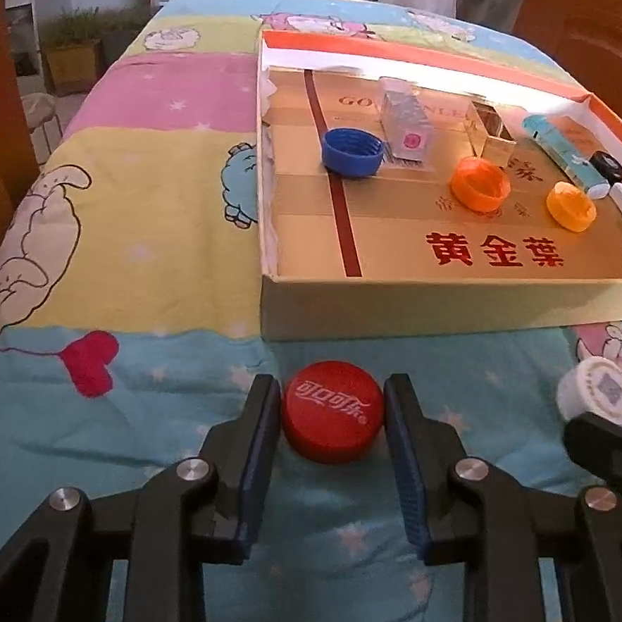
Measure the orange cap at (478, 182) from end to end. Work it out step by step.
Actual span ≈ 2.9 cm
Edges: (456, 164), (501, 202)
Span in pixels = √((501 − 456)² + (202 − 164)²) = 59 px
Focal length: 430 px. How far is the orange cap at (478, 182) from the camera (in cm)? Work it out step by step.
Depth = focal length × actual span / span in pixels = 430 × 2.9 / 59 = 21.1 cm
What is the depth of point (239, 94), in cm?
25.8
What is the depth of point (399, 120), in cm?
21.6
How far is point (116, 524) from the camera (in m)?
0.065
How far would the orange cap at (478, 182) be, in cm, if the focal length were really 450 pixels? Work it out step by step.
Depth = focal length × actual span / span in pixels = 450 × 2.9 / 59 = 22.1 cm
